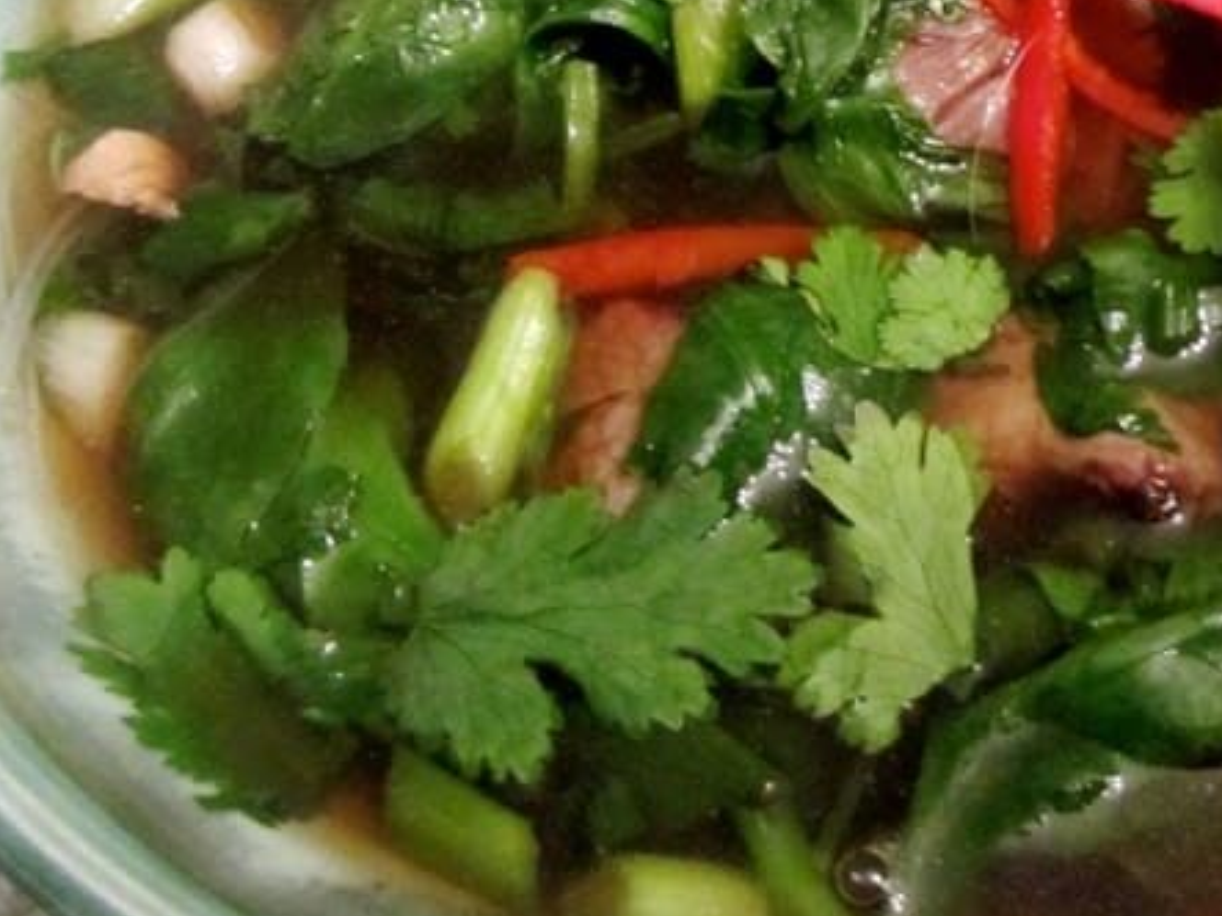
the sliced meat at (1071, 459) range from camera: 0.31 metres
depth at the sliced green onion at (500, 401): 0.31 metres
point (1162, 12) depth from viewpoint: 0.34 metres
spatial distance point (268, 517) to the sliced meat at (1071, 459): 0.07 metres
